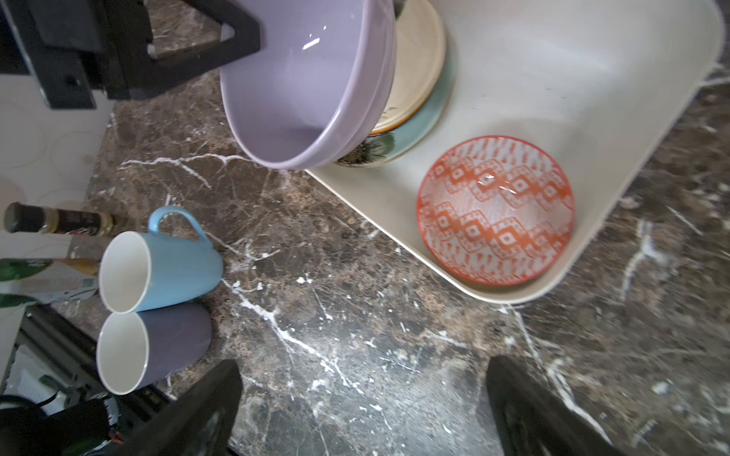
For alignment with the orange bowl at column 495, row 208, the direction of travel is right.
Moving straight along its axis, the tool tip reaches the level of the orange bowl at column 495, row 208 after 17 centimeters.
